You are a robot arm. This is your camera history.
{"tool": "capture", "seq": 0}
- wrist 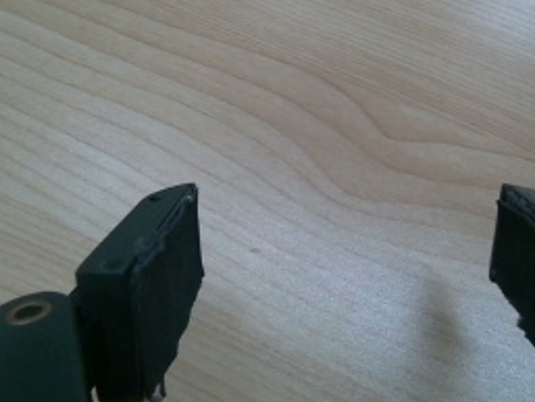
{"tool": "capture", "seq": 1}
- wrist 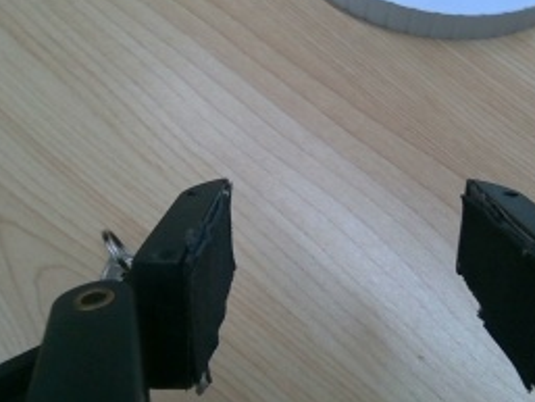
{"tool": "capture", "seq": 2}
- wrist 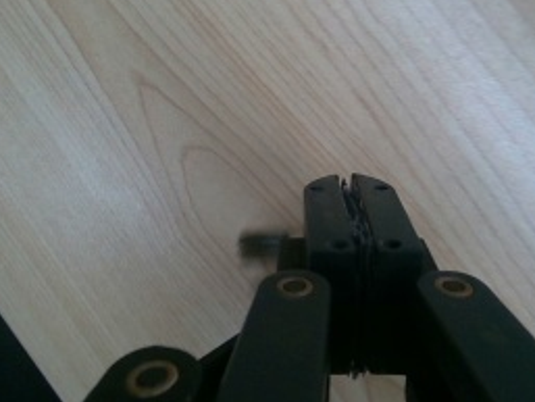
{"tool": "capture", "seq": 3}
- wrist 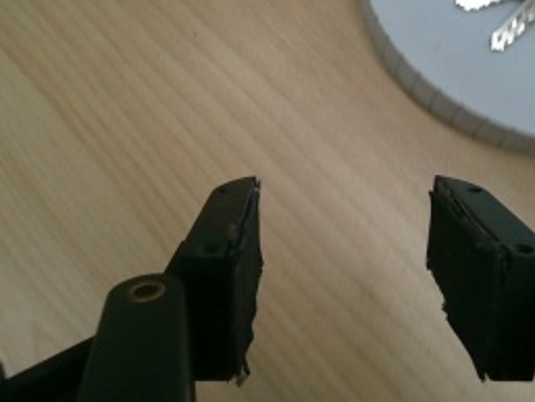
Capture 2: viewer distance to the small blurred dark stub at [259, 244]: 0.158 meters
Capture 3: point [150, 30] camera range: 0.206 meters
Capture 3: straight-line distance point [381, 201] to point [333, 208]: 0.019 meters
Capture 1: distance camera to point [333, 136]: 0.188 meters
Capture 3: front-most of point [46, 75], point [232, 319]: point [232, 319]
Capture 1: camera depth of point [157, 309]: 0.072 meters
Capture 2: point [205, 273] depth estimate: 0.163 meters
